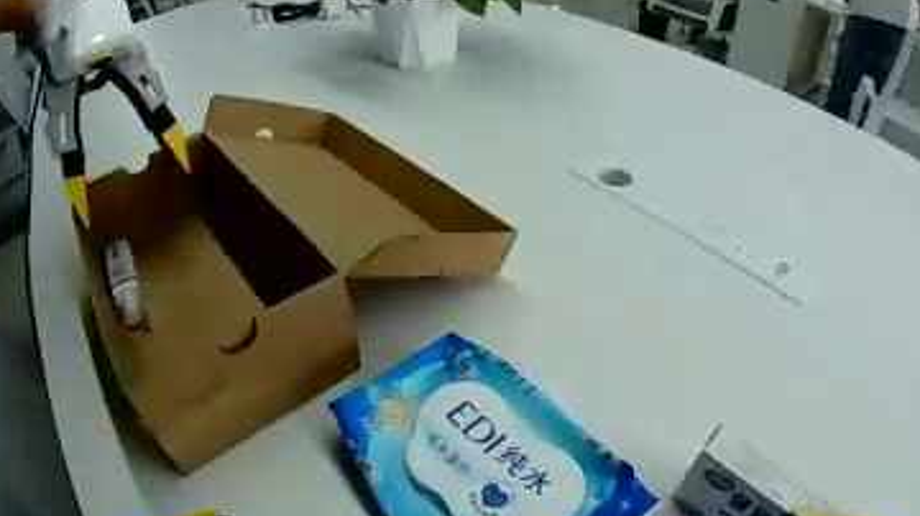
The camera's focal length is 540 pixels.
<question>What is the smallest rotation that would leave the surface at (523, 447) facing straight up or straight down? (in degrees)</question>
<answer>1</answer>
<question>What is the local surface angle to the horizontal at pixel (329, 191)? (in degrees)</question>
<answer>30</answer>
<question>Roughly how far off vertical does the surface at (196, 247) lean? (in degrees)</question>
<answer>89</answer>
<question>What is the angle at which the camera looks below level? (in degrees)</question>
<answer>40</answer>
